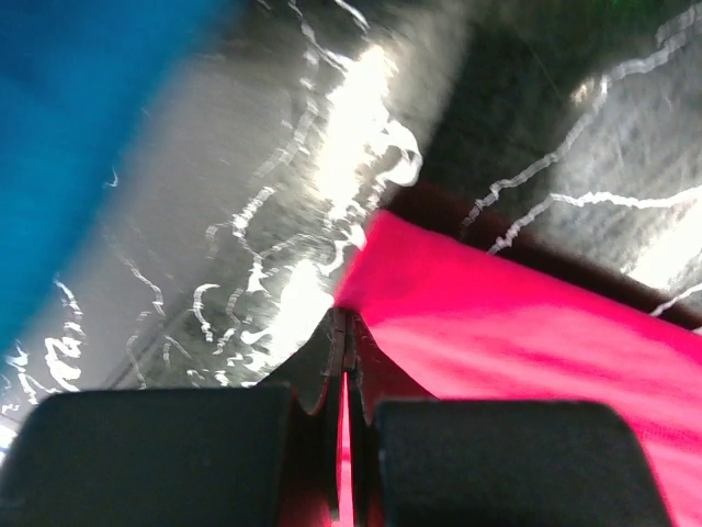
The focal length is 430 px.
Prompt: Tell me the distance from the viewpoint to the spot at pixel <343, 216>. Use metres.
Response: 0.135 m

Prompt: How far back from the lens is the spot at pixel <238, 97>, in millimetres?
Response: 120 mm

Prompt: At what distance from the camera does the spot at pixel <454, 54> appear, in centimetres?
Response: 9.8 cm

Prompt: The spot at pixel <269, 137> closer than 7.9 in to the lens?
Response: yes

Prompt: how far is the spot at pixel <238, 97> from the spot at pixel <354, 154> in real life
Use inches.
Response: 1.4 in

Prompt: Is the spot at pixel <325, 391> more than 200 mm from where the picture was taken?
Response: no

